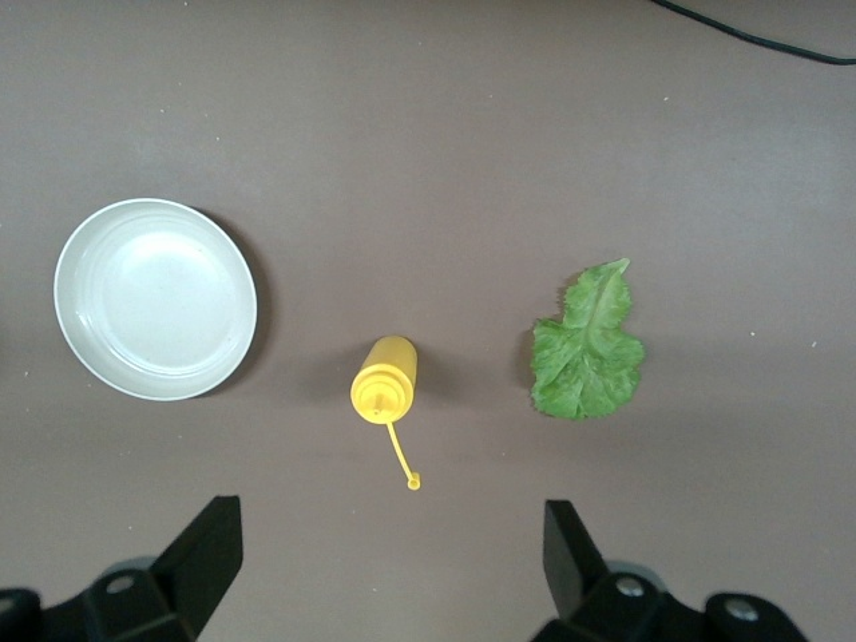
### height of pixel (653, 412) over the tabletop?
Approximately 0.0 cm

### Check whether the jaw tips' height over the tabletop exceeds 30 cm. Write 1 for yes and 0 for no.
1

